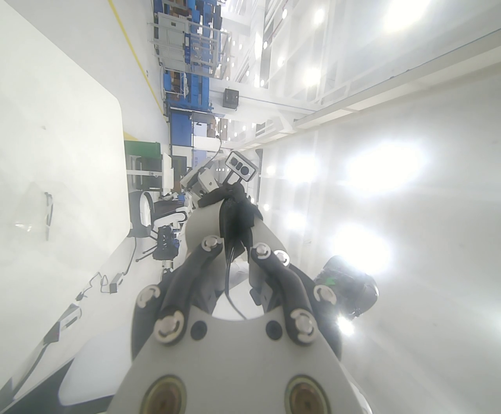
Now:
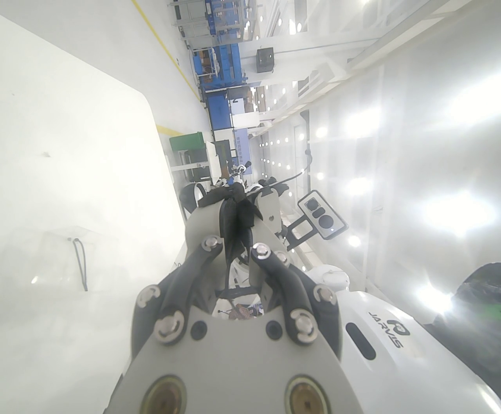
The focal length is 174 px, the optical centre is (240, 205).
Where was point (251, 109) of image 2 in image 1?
[213, 135]
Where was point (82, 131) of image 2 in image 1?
[71, 116]
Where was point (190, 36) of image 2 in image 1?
[164, 56]
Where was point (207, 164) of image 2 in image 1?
[160, 174]
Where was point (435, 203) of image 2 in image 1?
[344, 240]
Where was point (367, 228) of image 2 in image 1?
[298, 256]
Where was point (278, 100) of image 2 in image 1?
[238, 134]
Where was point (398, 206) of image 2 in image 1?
[320, 240]
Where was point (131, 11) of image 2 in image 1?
[110, 17]
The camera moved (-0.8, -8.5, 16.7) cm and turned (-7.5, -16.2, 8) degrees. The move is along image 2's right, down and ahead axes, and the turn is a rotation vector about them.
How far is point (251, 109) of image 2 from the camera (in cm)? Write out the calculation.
Match in image 1: (213, 135)
Lens distortion: small
Without the rotation = (213, 135) rotated by (7.5, 16.2, -8) degrees = (251, 109)
Shift in x = 251 − 251 = 0 px, too small to triangulate
Estimated depth ≈ 738.4 cm
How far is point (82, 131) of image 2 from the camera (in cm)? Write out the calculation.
Match in image 1: (71, 116)
Lens distortion: small
Without the rotation = (71, 116) rotated by (7.5, 16.2, -8) degrees = (131, 126)
Shift in x = 131 − 82 = 49 px
Pixels from centre = 131 − 240 = -109 px
Depth = (focal length × move right − pixels from centre × move ahead) ÷ shift = (174 × (-0.8) − (-109) × 16.7) ÷ 49 = (-139.2 − (-1820.3)) ÷ 49 = 1681.1 ÷ 49 = 34.3 cm
